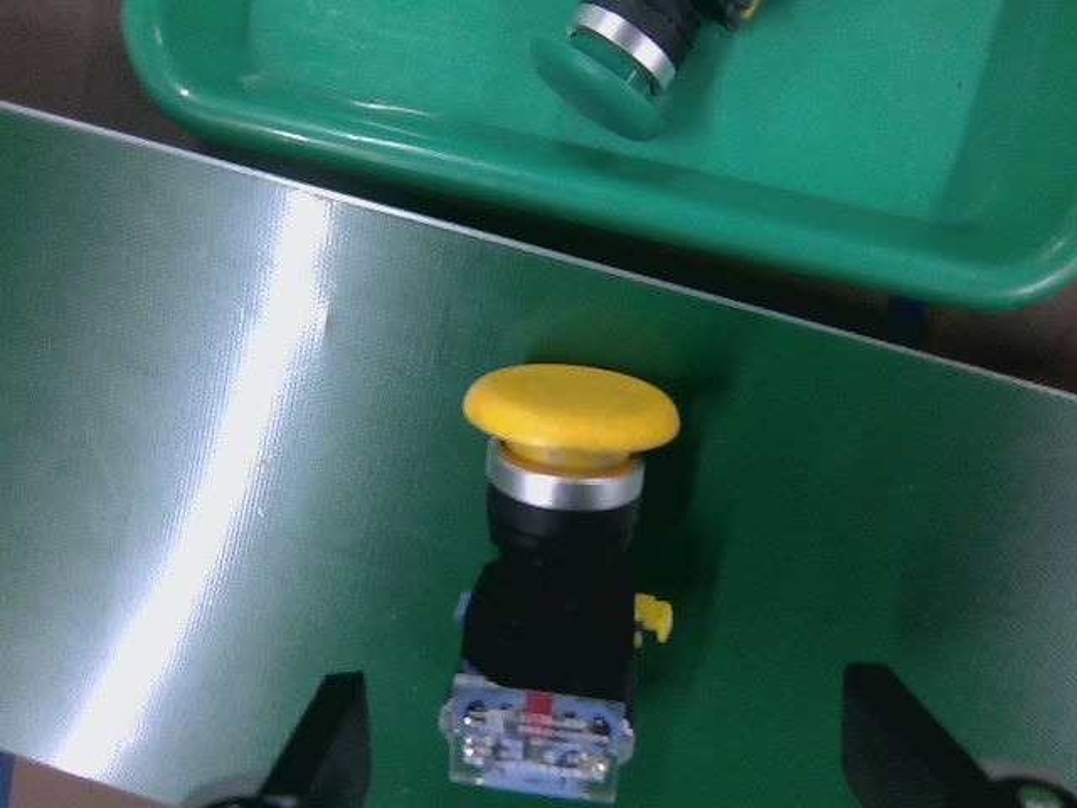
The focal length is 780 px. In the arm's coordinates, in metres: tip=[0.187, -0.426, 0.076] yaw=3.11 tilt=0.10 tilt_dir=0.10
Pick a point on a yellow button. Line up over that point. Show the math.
Yellow button: pixel (562, 416)
Spot straight below the gripper: (599, 685)
Gap right in the picture ≈ -0.005 m
Gap up in the picture ≈ 0.058 m
Picture right, in the arm's axes = (cos(yaw), sin(yaw)) = (cos(3.11), sin(3.11)) = (-1.000, 0.032)
Picture up, in the arm's axes = (-sin(yaw), cos(yaw)) = (-0.032, -1.000)
Move = gap right × picture right + gap up × picture up = -0.005 × (-1.000, 0.032) + 0.058 × (-0.032, -1.000) = (0.003, -0.058) m
Target = tip + move = (0.187, -0.426) + (0.003, -0.058) = (0.190, -0.484) m
Length of the move = √(0.003² + (-0.058)²) = 0.058 m
Lined up to begin with (within 0.02 m)? 0.058 ≥ 0.02, so no
